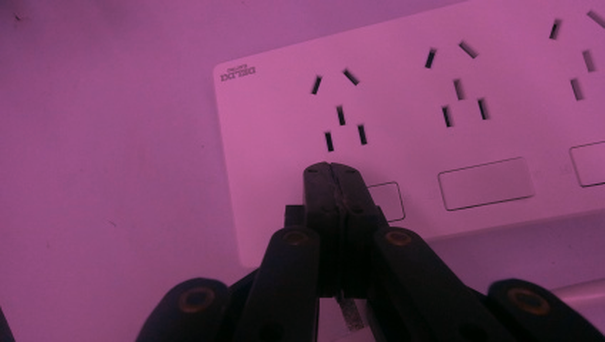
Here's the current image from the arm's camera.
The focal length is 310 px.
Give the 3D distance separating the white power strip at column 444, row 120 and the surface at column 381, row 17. 6.6 centimeters or so.
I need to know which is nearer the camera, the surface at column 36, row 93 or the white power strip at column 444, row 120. It looks like the white power strip at column 444, row 120 is nearer.
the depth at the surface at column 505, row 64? Its depth is about 11.2 centimeters.
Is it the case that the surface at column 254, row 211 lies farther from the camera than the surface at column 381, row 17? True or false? False.
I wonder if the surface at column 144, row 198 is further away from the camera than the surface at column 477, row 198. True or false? True.
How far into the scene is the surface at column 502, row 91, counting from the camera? It's roughly 11.1 centimeters from the lens.
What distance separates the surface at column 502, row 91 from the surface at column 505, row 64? ~1.0 centimeters
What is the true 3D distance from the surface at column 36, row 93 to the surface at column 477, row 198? roughly 22.1 centimeters
